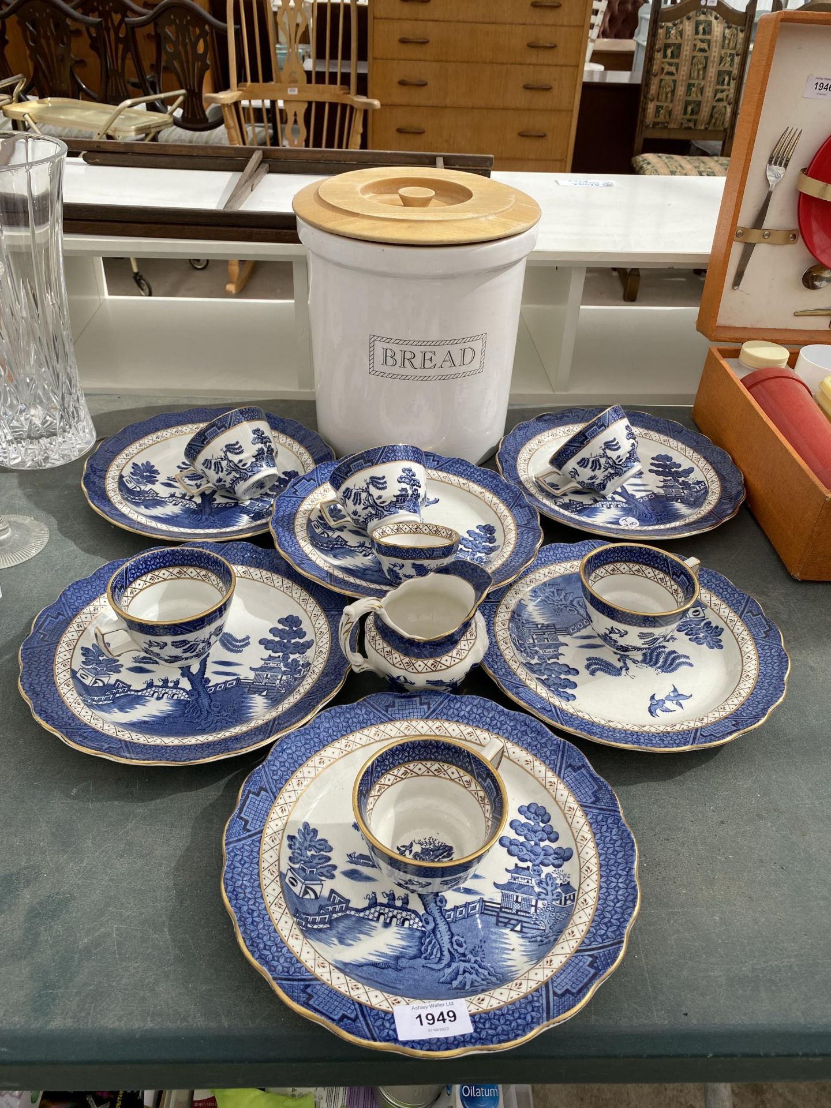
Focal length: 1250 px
What's the distance to the wooden lid from the camera position? 43 inches
How far does the silver fork lie from the point of view of this shot? 47 inches
The wooden lid at pixel 416,206 is how far from the scalloped blue and white plate at pixel 449,935? 24 inches
I want to know how far the scalloped blue and white plate at pixel 449,935 is from the camera. 32 inches
Is the distance from the camera to the spot at pixel 720,652 smaller than the distance from the camera to the blue and white teacup at pixel 430,810? (Y/N) N
What's the distance to the spot at pixel 21,239 from the camera position? 41 inches
Where along the depth axis is the spot at pixel 457,369, counting from the camera? 44 inches
Can you estimate how far the blue and white teacup at pixel 430,810 is from the silver fork at pixel 774,180? 28 inches
